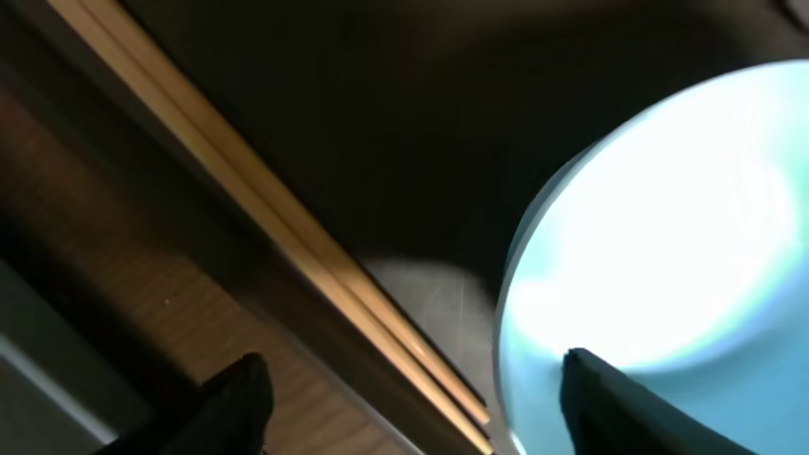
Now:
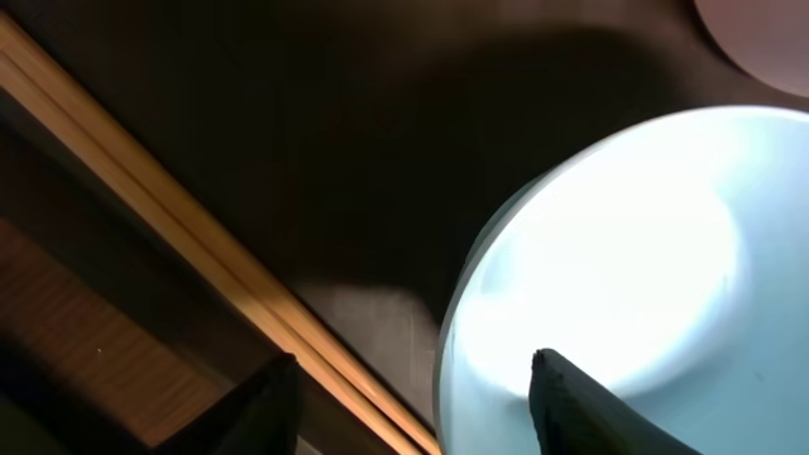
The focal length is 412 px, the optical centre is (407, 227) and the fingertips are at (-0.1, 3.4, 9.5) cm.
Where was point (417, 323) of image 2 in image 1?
[466, 291]
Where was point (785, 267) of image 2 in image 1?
out of view
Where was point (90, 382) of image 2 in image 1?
[158, 329]
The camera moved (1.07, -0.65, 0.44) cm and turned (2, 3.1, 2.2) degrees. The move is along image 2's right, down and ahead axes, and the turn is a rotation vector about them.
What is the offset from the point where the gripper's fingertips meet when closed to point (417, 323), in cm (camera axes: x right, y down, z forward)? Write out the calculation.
Match in image 1: (466, 291)
Lens distortion: small
Without the rotation = (466, 291) rotated by (-2, -3.1, -2.2) degrees = (446, 303)
Shift in x = 446 - 417 = 29 px
Pixels from centre = 446 - 407 = 39 px
Depth = (focal length · move right - pixels from centre · move ahead) / shift = (412 · 1.07 - 39 · 0.44) / 29 = (440.84 - 17.16) / 29 = 423.68 / 29 = 14.6 cm
Right of the camera = (x - centre x) · depth / focal length = (417 - 407) · 14.6 / 412 = 0.4 cm
Down from the camera = (y - centre y) · depth / focal length = (323 - 227) · 14.6 / 412 = 3.4 cm
Offset = (right, down, depth) - fingertips = (0.4, 3.4, 14.6) - (-0.1, 3.4, 9.5) = (0.5, 0.0, 5.1) cm
Between the fingers? no
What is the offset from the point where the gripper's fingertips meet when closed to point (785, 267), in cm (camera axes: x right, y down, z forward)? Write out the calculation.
Match in image 1: out of view, so can't triangulate
Estimated depth ≈ 11.6 cm
Right of the camera ≈ 10.8 cm
Down from the camera ≈ 1.1 cm
Offset = (right, down, depth) - fingertips = (10.8, 1.1, 11.6) - (-0.1, 3.4, 9.5) = (10.9, -2.3, 2.1) cm
Between the fingers? no
